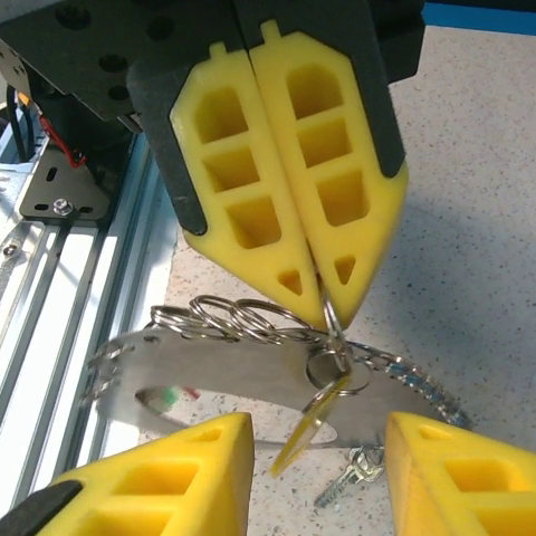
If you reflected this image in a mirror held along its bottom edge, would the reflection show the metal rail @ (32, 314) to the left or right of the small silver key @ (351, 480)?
Left.
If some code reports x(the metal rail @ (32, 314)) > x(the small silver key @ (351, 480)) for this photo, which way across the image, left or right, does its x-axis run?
Left.
